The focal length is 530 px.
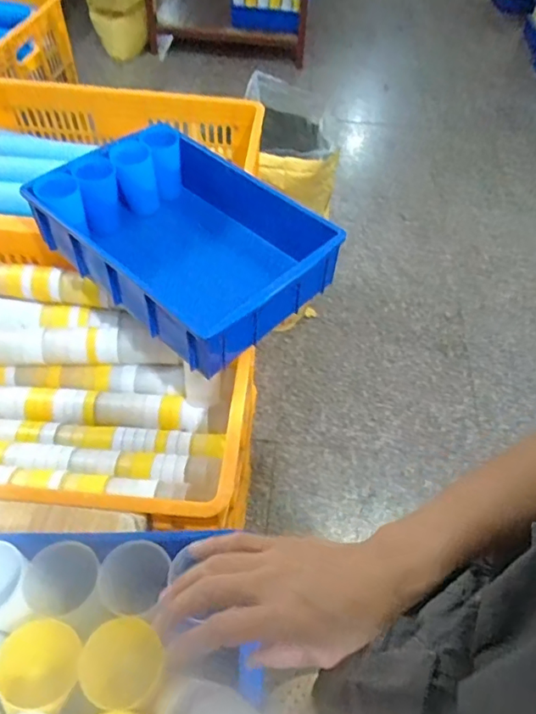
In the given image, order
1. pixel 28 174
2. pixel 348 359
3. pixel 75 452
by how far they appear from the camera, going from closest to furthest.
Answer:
pixel 75 452, pixel 28 174, pixel 348 359

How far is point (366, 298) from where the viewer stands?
6.017 ft

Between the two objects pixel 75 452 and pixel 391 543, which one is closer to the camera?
pixel 391 543

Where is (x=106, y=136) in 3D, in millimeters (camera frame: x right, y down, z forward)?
(-388, -530, 1277)

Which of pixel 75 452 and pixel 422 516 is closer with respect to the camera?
pixel 422 516

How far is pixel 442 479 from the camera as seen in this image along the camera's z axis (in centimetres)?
144.5

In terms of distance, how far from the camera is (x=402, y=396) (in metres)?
1.599

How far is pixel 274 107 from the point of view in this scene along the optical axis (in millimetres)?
1402

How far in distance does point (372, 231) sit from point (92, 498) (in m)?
1.655

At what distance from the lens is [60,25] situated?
1520 mm

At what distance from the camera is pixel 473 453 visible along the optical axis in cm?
151.2

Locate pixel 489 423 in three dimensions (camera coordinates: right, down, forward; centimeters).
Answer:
(65.9, 19.8, 158.3)

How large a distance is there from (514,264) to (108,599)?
6.457 ft

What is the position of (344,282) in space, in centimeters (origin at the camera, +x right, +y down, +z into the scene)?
(26.8, -25.9, 185.7)

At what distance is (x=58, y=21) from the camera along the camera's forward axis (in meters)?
1.512

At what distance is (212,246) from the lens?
87.1 cm

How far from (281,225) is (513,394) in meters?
1.164

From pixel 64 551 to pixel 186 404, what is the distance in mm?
393

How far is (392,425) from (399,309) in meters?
0.475

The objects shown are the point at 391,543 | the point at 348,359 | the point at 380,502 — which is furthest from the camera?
the point at 348,359

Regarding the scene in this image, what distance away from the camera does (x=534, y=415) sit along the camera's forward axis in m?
1.625

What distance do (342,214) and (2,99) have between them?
48.66 inches

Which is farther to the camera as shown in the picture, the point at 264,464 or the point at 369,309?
the point at 369,309
